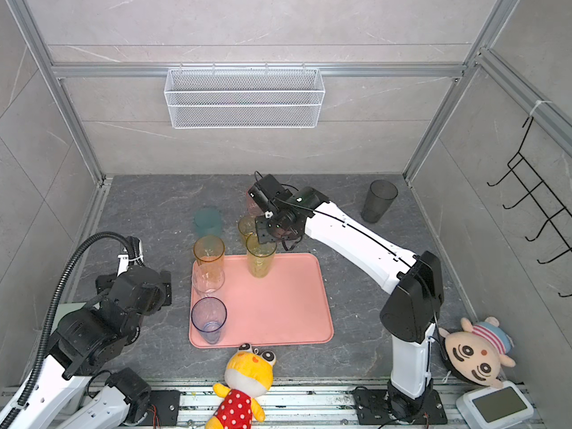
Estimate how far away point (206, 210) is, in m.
1.136
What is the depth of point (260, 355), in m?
0.786
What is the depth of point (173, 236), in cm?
107.4
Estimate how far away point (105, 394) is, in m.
0.626
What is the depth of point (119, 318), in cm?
48.6
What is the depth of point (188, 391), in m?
0.780
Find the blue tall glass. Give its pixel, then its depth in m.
(210, 317), 0.795 m
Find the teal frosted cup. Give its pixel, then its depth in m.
(203, 218), 0.977 m
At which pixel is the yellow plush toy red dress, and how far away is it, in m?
(248, 373), 0.727 m
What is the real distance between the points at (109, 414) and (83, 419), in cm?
4.5
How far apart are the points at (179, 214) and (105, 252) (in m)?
0.262
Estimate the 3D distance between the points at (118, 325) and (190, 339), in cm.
39.4
